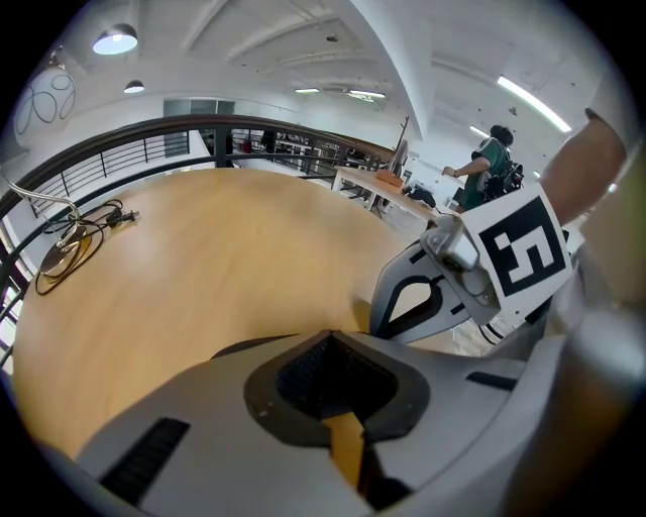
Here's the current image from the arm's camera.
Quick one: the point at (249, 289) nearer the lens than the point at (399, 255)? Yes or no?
No.

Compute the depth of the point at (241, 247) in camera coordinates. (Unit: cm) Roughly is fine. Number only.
23

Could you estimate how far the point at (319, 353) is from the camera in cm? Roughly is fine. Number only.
9

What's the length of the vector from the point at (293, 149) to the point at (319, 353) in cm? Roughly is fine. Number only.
445

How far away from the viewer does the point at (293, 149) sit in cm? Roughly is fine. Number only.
341

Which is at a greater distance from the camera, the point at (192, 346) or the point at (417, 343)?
point at (417, 343)

